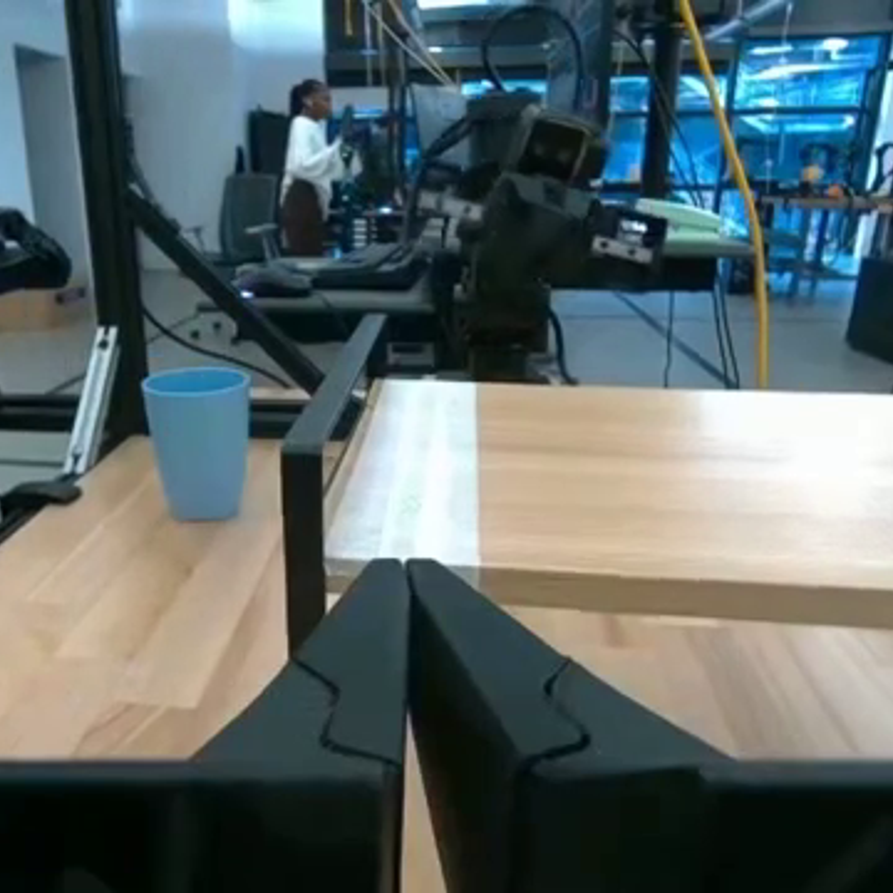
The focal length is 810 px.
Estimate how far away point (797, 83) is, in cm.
469.2
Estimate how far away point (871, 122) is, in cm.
457.8
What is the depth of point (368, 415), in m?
0.343
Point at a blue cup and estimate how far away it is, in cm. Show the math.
Pixel: (197, 398)
Edges: (197, 370), (197, 519)
Span in pixels = 519 - 370 = 149 px
Actual span ~ 11.7 cm
Distance from the camera = focal length * actual span / span in pixels = 810 * 11.7 / 149 = 63.6 cm
